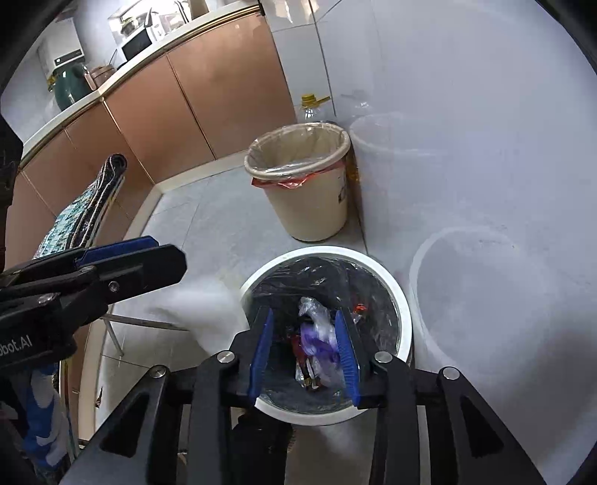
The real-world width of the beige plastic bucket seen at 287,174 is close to 23.0 centimetres.
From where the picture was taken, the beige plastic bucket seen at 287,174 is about 45.9 centimetres away.
